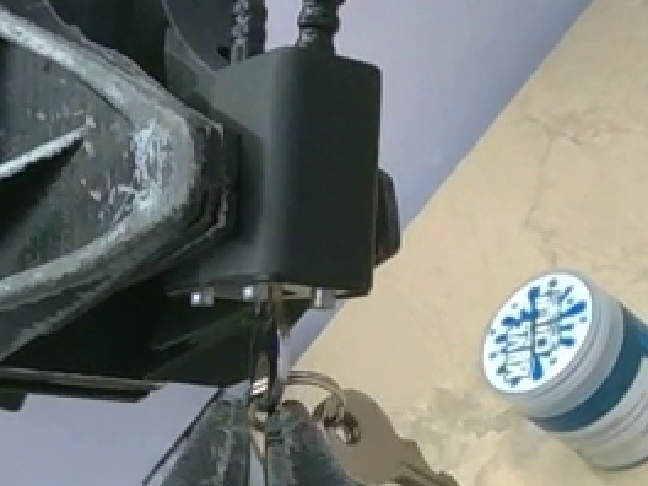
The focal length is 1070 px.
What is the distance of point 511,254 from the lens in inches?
24.86

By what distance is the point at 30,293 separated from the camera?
15.9 cm

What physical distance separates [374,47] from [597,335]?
1.113 ft

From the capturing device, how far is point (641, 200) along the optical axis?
1.875 feet

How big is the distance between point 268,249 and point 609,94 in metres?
0.548

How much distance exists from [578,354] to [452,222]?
0.871 ft

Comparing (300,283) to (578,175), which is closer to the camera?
(300,283)

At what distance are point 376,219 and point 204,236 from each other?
0.081 feet

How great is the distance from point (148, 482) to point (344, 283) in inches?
27.64

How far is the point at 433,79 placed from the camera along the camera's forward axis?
0.742 metres

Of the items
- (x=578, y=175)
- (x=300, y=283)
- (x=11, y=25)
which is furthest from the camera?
(x=578, y=175)

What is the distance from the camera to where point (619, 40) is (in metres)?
0.669

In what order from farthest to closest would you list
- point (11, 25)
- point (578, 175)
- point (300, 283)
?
point (578, 175) > point (11, 25) > point (300, 283)

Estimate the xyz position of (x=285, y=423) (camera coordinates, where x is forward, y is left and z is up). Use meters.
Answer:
(0.132, 0.005, -0.023)

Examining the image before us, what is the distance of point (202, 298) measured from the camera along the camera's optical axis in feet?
0.488

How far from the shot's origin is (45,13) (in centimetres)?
19.0

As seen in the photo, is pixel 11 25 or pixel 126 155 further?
pixel 11 25

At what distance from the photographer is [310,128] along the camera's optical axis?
0.135m

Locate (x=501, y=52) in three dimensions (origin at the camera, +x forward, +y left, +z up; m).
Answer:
(0.749, -0.121, 0.129)

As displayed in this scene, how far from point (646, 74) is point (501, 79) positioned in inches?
5.61

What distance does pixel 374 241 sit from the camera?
0.141m

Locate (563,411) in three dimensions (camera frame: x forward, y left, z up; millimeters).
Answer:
(448, -99, -71)
